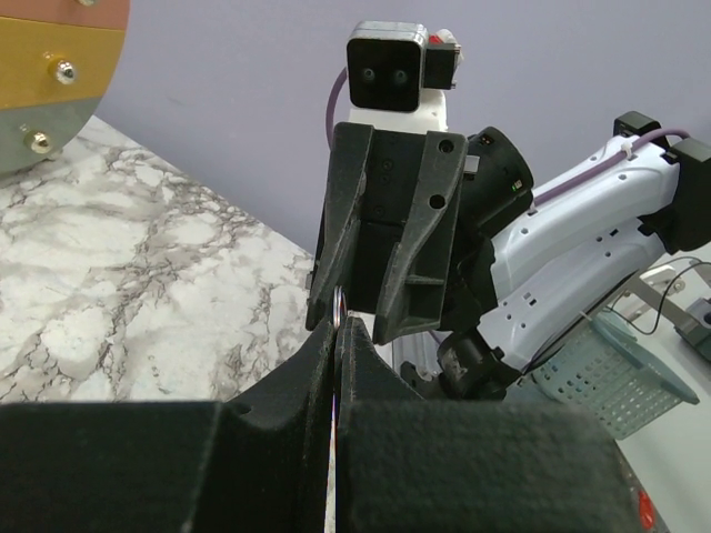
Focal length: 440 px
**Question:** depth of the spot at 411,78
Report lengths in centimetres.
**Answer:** Estimated at 23.9 centimetres.

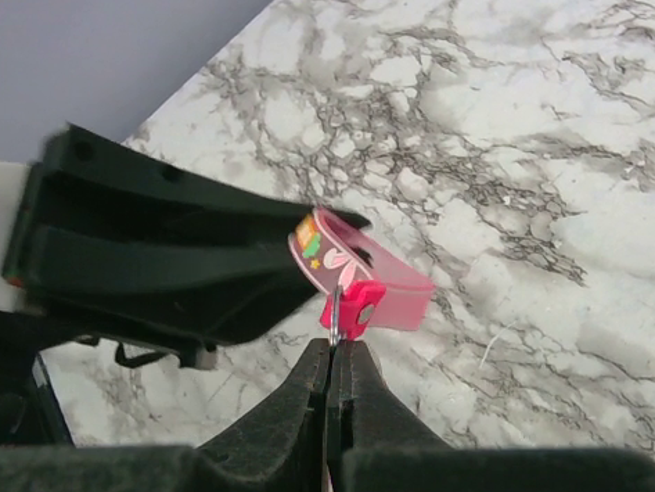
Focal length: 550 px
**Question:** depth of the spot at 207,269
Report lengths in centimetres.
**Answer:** Estimated at 20.9 centimetres.

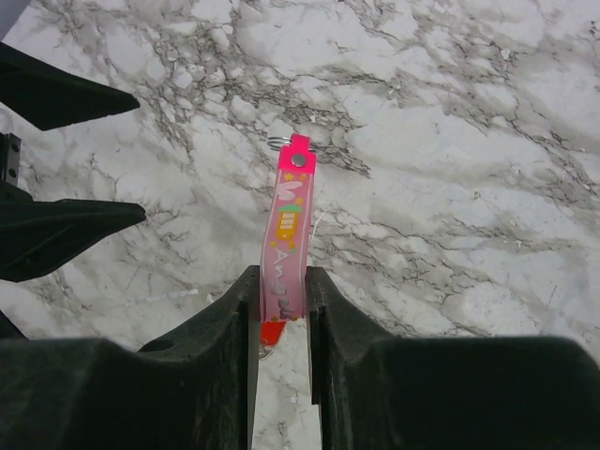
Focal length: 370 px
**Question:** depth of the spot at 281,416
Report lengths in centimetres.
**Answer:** Estimated at 35.7 centimetres.

